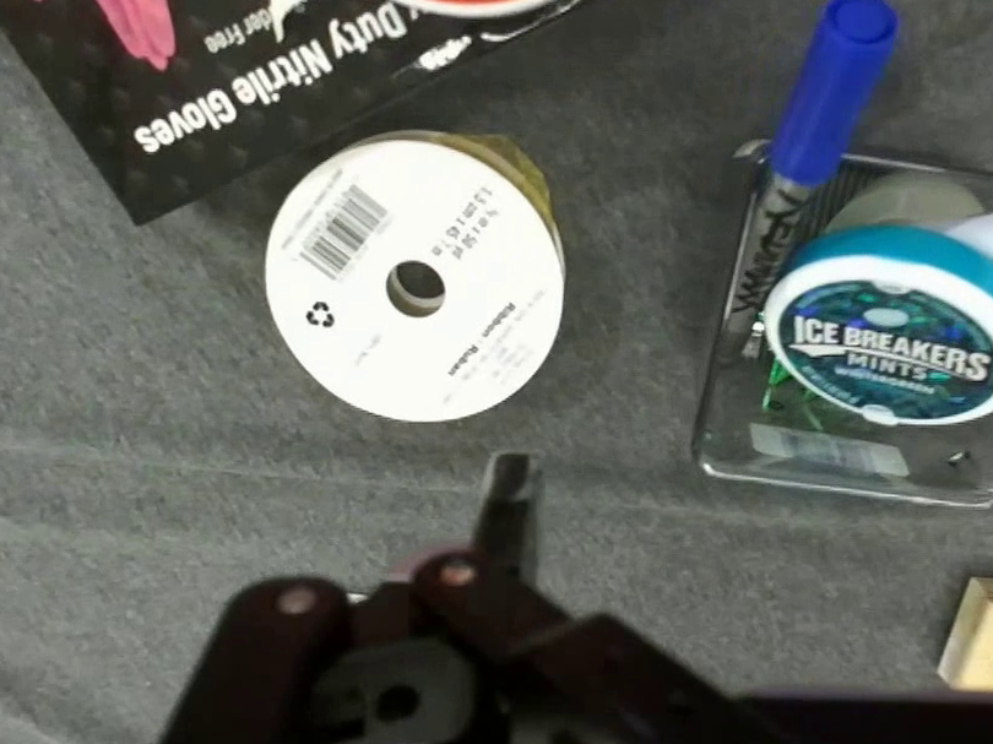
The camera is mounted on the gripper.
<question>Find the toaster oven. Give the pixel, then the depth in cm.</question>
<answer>I can't tell, because I don't see any toaster oven.</answer>
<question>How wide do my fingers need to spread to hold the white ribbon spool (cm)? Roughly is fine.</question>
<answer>10 cm</answer>
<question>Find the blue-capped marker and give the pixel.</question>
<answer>834,90</answer>
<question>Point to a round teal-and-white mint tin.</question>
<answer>900,340</answer>
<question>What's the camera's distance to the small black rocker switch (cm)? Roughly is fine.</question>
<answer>I can't tell, because I don't see any small black rocker switch.</answer>
